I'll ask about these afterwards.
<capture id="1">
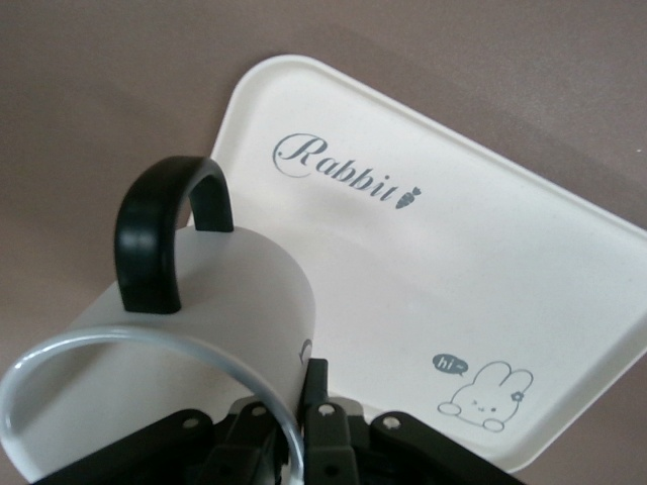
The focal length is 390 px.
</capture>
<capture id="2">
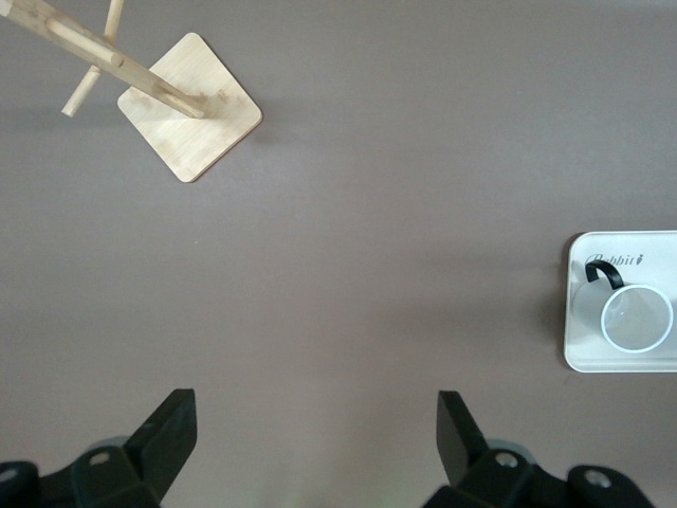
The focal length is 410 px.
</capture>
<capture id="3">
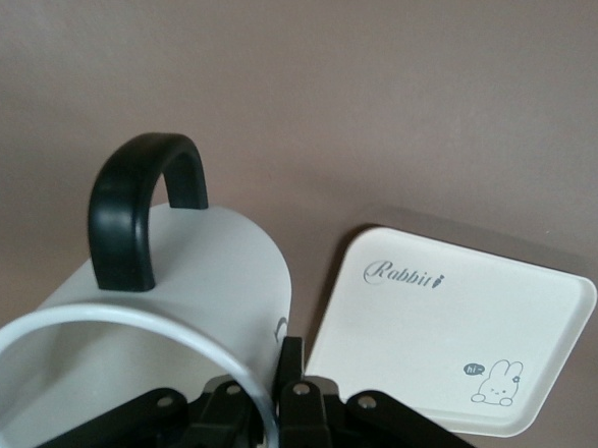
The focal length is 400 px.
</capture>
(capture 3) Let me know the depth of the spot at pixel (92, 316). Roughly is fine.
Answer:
100 millimetres
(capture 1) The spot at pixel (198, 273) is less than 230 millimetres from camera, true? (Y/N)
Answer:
Y
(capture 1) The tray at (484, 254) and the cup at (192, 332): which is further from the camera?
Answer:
the tray
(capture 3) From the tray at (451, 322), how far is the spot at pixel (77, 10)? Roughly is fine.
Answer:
445 millimetres
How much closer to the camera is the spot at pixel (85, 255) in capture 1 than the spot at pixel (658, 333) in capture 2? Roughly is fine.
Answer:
306 millimetres
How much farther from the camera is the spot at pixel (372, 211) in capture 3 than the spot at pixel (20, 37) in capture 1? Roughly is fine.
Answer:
175 millimetres
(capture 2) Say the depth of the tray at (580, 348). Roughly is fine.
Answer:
636 millimetres
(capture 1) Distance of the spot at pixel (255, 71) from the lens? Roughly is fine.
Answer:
197 millimetres
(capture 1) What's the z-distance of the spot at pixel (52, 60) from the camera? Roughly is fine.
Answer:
206 millimetres
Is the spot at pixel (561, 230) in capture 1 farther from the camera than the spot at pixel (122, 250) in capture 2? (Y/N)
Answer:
N
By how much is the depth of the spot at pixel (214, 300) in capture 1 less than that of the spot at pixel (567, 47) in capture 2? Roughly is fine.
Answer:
474 millimetres
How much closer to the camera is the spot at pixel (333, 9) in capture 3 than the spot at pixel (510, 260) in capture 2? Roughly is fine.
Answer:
308 millimetres
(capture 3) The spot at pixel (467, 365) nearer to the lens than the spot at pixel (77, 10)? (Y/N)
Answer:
N
